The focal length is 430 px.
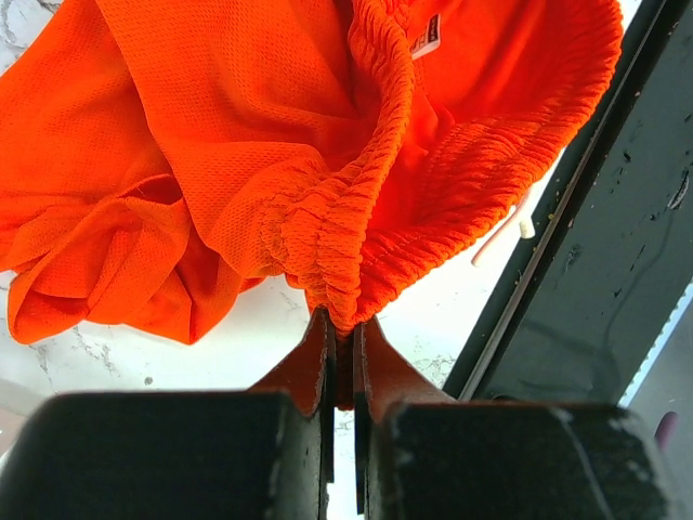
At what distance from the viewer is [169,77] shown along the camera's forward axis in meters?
0.172

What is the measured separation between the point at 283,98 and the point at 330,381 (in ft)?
0.449

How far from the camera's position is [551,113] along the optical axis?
0.547 ft

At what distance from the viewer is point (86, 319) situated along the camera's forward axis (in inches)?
8.11

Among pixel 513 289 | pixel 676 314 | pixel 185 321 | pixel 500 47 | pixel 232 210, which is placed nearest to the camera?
pixel 232 210

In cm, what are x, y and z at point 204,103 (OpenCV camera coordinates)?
(-6.2, -6.6, 17.8)

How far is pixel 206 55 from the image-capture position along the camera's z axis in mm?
168

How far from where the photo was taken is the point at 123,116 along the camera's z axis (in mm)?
205

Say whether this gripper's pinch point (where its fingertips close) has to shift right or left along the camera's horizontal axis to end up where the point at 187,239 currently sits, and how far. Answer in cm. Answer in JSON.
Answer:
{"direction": "left", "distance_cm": 7.7}

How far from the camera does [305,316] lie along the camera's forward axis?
0.267m

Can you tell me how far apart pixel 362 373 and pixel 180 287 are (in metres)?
0.159

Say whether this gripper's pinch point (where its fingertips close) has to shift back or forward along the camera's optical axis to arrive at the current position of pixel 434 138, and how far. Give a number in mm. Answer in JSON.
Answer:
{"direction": "forward", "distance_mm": 51}

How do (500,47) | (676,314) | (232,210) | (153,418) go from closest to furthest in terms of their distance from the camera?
(153,418)
(232,210)
(500,47)
(676,314)

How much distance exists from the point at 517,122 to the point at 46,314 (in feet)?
0.747

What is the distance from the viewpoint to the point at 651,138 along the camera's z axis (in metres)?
0.277

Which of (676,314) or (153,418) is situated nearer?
(153,418)

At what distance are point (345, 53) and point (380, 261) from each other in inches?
4.27

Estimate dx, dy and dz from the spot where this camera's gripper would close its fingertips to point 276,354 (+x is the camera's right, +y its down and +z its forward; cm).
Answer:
(-4.6, 4.0, 12.0)

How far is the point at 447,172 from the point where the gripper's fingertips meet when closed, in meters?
0.073

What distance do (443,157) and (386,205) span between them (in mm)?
31

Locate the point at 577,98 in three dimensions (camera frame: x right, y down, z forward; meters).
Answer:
(0.086, -0.063, 0.161)

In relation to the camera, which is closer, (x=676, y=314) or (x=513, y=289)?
(x=513, y=289)

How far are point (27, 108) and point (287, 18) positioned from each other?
0.428 ft

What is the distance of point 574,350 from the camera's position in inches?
12.20

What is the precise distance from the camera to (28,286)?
18.7 cm

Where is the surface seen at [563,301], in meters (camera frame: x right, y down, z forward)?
(0.149, 0.028, 0.298)

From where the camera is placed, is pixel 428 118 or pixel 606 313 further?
pixel 606 313
